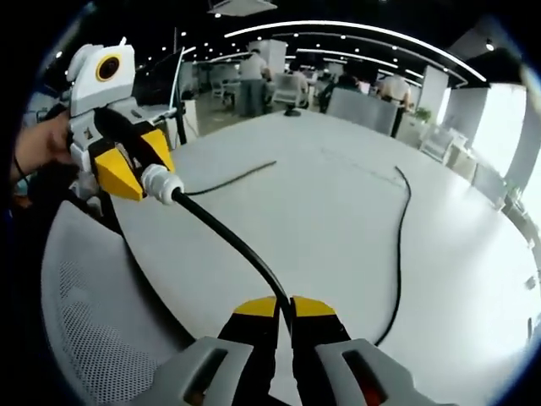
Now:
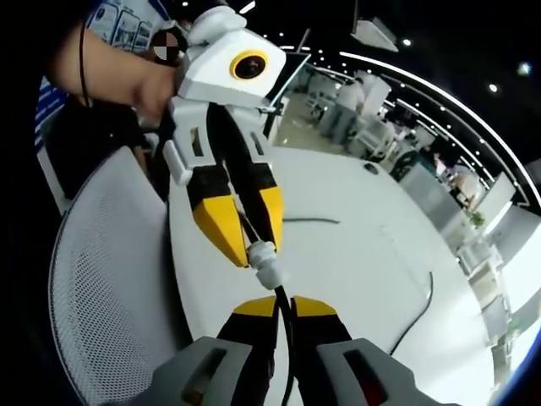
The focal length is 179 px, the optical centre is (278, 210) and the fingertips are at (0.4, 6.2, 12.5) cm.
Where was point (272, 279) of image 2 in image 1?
[162, 187]
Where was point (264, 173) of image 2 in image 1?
[143, 127]
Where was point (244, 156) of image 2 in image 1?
[126, 125]
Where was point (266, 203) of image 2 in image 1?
[148, 141]
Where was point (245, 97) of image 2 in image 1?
[117, 91]
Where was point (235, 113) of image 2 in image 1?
[115, 106]
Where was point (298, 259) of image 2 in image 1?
[249, 209]
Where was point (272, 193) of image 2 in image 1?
[153, 134]
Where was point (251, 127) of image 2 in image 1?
[130, 108]
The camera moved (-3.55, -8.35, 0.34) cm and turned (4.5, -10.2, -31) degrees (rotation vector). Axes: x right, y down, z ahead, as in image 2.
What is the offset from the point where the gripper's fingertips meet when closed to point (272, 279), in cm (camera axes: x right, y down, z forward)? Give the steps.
In image 1: (162, 187)
Lens distortion: too large to triangulate
Depth by eye ≈ 10.9 cm
Right of the camera ≈ -0.4 cm
Down from the camera ≈ 4.4 cm
Offset = (right, down, depth) − fingertips = (-0.4, 4.4, 10.9) − (0.4, 6.2, 12.5) = (-0.8, -1.8, -1.6) cm
If I closed now, would that point be between the fingertips? maybe
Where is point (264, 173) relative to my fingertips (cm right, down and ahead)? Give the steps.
In image 1: (143, 127)
Lens distortion: too large to triangulate
Depth by eye ≈ 13.9 cm
Right of the camera = (x − centre x) × depth / focal length = (264 − 278) × 13.9 / 179 = -1.1 cm
Down from the camera = (y − centre y) × depth / focal length = (173 − 210) × 13.9 / 179 = -2.9 cm
Offset = (right, down, depth) − fingertips = (-1.1, -2.9, 13.9) − (0.4, 6.2, 12.5) = (-1.5, -9.1, 1.4) cm
If I closed now, would that point be between the fingertips? no
